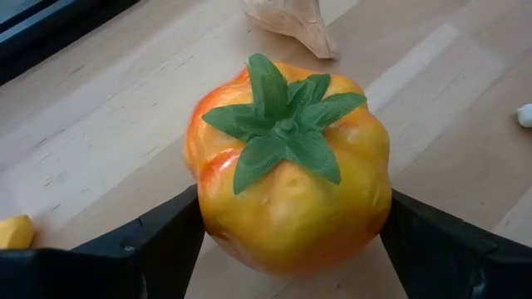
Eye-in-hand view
Going from the top of the image toward the bottom, which do you get to later: the orange-yellow tomato @ (300, 221) or the garlic bulb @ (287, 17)?
the orange-yellow tomato
Sweeping a ruler's edge bottom-to-top across the picture, which object does it meet first, the garlic bulb or the orange-yellow tomato @ (300, 221)?
the orange-yellow tomato
If the orange-yellow tomato @ (300, 221) and the garlic bulb were towed in a line straight toward the camera, would the garlic bulb be in front?
no
